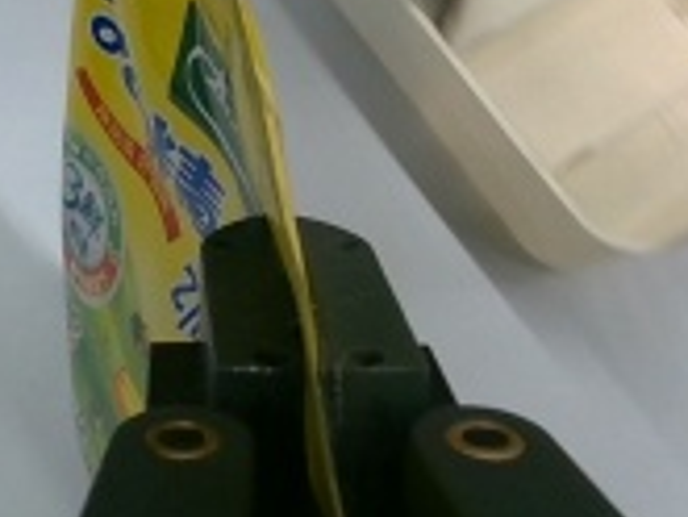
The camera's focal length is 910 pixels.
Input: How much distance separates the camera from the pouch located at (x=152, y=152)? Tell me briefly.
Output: About 145 millimeters from the camera.
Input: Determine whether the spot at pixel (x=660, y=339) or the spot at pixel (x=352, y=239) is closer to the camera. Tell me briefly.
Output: The spot at pixel (x=352, y=239), I think.
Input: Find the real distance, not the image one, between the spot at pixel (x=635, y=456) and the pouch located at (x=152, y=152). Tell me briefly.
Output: Approximately 240 millimeters.
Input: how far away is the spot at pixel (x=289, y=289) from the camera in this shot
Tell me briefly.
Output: 95 millimeters or so.
